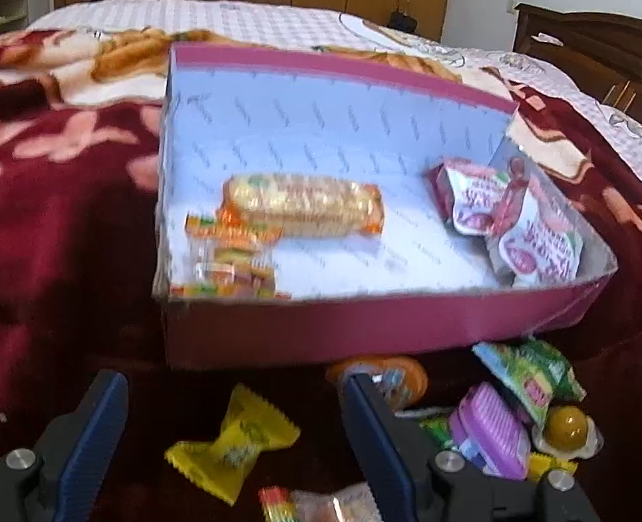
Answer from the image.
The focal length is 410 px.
Of the two, the spot at (344, 471) and the spot at (309, 291), the one nearest the camera is the spot at (344, 471).
The spot at (425, 236) is at a depth of 272 millimeters.
Seen from the camera, the spot at (163, 4) lies at a depth of 823 millimeters.
Taking depth into account, the spot at (309, 291) and the spot at (13, 406) are 149 millimeters apart.
